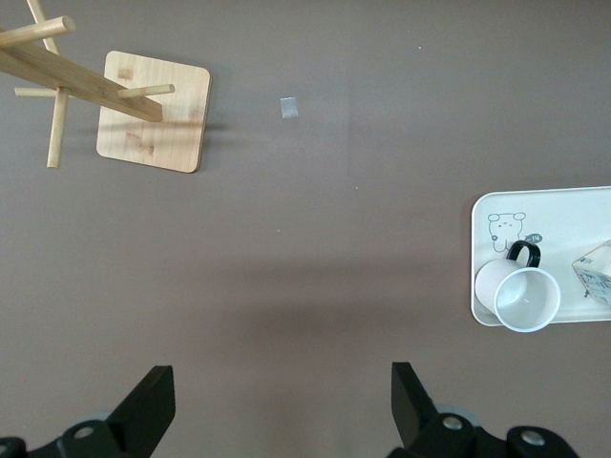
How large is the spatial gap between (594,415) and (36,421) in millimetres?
971

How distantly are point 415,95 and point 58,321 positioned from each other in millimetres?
695

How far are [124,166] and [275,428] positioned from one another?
0.511 meters

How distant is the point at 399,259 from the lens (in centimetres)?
60.0

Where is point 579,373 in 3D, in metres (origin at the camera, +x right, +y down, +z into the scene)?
(0.458, 0.238, 0.621)

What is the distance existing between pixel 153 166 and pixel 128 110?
11.5cm

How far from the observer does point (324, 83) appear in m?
0.565

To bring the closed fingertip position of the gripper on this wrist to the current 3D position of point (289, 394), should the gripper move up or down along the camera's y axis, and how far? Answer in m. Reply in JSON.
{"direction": "down", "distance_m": 0.216}

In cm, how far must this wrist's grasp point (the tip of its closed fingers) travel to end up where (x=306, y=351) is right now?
47.9

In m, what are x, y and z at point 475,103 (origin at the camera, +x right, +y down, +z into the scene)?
(0.257, -0.199, 0.565)

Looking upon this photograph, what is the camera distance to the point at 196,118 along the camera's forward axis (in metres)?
0.569

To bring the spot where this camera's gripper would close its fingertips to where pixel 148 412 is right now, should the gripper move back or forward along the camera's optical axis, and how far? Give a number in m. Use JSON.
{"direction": "back", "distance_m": 0.038}

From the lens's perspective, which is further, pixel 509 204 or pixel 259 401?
pixel 259 401

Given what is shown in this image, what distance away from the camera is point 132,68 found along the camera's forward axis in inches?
22.02

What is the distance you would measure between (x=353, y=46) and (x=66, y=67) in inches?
15.18

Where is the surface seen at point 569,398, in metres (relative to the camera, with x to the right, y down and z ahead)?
(0.446, 0.283, 0.627)

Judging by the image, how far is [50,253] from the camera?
0.610 meters

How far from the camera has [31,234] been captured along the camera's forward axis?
606mm

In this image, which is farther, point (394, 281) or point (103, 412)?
point (103, 412)

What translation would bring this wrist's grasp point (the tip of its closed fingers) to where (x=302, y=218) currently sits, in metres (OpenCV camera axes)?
(0.000, -0.086, 0.429)

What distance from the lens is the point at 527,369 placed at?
62.2 cm

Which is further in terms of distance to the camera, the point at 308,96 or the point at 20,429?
the point at 20,429

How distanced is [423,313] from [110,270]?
0.525 meters

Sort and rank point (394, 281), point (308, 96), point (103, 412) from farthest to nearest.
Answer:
1. point (103, 412)
2. point (394, 281)
3. point (308, 96)

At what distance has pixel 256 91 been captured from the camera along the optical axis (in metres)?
0.568

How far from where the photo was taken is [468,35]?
552 millimetres

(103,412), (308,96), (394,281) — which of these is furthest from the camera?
(103,412)
